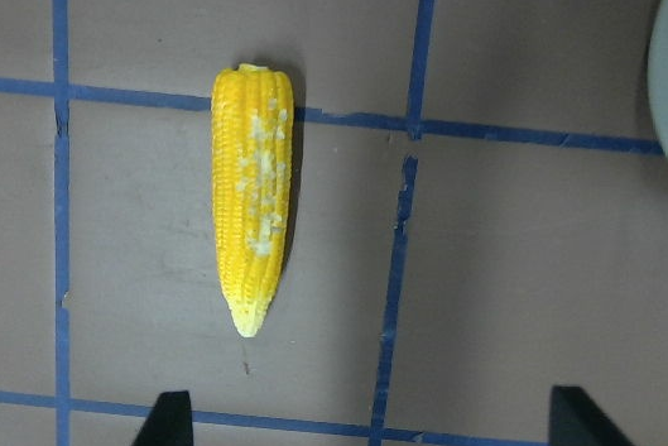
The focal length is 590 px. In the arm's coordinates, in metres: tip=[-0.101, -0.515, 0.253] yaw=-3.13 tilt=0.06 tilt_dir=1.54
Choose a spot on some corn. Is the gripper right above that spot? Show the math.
Corn: pixel (250, 104)
Spot straight below the gripper: (341, 212)
Offset right in the image: about -0.053 m
Offset up in the image: about 0.078 m
Image right, in the arm's axes = (cos(yaw), sin(yaw)) = (cos(-3.13), sin(-3.13)) = (-1.000, -0.012)
Image up, in the arm's axes = (-sin(yaw), cos(yaw)) = (0.012, -1.000)
Move = offset right * image right + offset up * image up = -0.053 * (-1.000, -0.012) + 0.078 * (0.012, -1.000) = (0.054, -0.077) m
New position = tip + move = (-0.101, -0.515) + (0.054, -0.077) = (-0.047, -0.592) m
Length of the move = sqrt(0.054^2 + (-0.077)^2) = 0.094 m
Lined up (within 0.02 m)? 0.094 >= 0.02, so no
